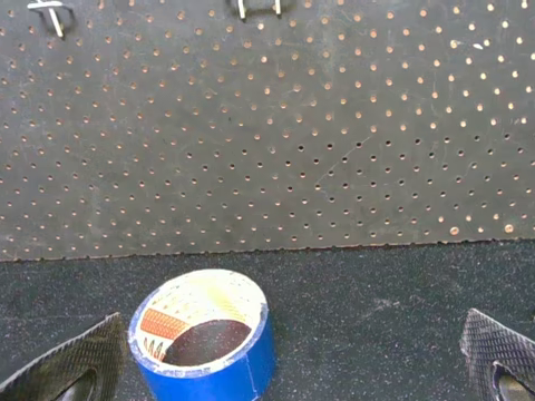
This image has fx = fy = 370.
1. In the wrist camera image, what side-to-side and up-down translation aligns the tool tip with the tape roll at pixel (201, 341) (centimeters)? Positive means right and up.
-7.8, -16.4
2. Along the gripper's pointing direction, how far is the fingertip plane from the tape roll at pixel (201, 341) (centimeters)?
13.2
